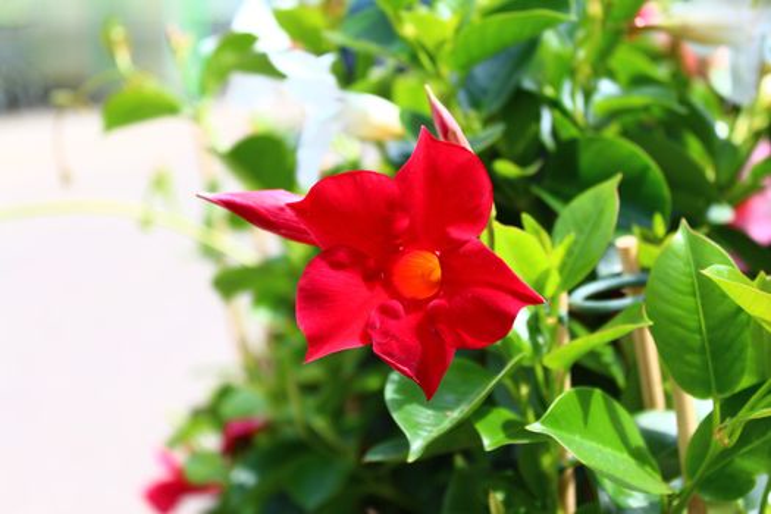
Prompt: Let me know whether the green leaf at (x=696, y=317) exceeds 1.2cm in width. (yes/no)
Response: yes

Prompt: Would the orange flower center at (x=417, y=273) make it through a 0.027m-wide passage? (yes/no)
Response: yes

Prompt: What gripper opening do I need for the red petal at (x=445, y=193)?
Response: 3.1cm

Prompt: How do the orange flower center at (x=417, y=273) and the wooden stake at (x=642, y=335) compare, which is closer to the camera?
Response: the orange flower center

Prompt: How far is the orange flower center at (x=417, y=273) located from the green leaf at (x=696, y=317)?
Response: 8.1cm

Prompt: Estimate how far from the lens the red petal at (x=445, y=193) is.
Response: 38.7cm

